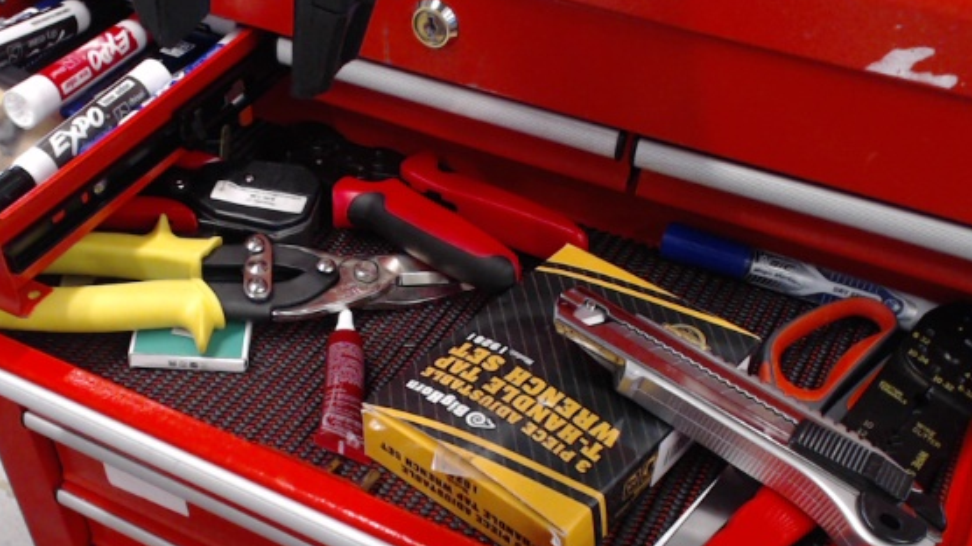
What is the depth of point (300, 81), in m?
0.32
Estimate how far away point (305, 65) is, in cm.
31.0
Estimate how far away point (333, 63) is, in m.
0.31
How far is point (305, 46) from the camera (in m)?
0.30
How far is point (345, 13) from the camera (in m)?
0.29
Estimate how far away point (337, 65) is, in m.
0.33
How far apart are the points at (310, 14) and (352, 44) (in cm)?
3.2
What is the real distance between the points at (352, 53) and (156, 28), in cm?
6.1
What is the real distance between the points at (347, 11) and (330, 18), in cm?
0.5
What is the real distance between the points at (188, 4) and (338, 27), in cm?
7.3
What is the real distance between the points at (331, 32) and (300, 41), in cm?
1.2
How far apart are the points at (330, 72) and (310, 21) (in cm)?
1.8
